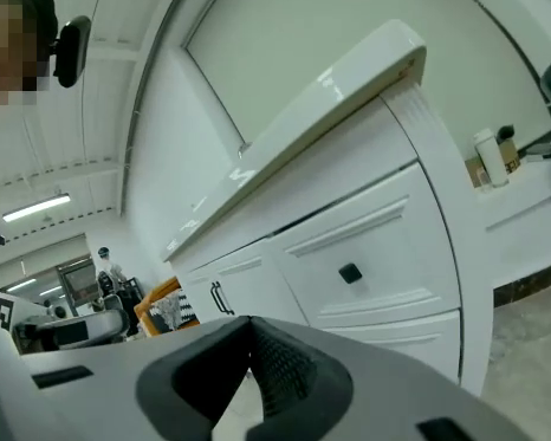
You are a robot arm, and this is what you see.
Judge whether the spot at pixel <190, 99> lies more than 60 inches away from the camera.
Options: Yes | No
No
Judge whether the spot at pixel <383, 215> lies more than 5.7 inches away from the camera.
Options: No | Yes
Yes
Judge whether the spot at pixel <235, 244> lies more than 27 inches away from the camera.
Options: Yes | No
No
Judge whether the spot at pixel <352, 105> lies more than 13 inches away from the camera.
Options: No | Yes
No
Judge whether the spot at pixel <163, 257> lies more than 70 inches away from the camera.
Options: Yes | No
No
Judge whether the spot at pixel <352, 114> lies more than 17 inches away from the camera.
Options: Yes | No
No
